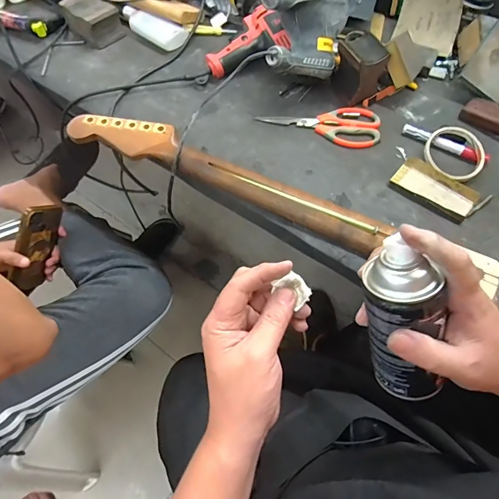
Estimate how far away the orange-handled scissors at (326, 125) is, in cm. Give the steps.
Edge pixels: (254, 119), (380, 119)
True size parallel to the image plane ≈ 20.6 cm
Size in the image = 380 − 254 = 126 px
Focal length ≈ 360 px
Depth = focal length × true size / size in the image = 360 × 20.6 / 126 = 58.9 cm
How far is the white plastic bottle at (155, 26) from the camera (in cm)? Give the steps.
Edge pixels: (122, 11), (188, 35)
True size parallel to the image plane ≈ 14.0 cm
Size in the image = √((188 − 122)² + (35 − 11)²) = 70 px
Depth = focal length × true size / size in the image = 360 × 14.0 / 70 = 72.0 cm
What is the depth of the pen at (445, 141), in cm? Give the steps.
Edge pixels: (404, 125), (488, 160)
True size parallel to the image plane ≈ 14.2 cm
Size in the image = √((488 − 404)² + (160 − 125)²) = 91 px
Depth = focal length × true size / size in the image = 360 × 14.2 / 91 = 56.2 cm
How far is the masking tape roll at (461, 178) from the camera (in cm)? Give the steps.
Edge pixels: (423, 154), (485, 154)
True size parallel to the image plane ≈ 9.2 cm
Size in the image = 485 − 423 = 62 px
Depth = focal length × true size / size in the image = 360 × 9.2 / 62 = 53.4 cm
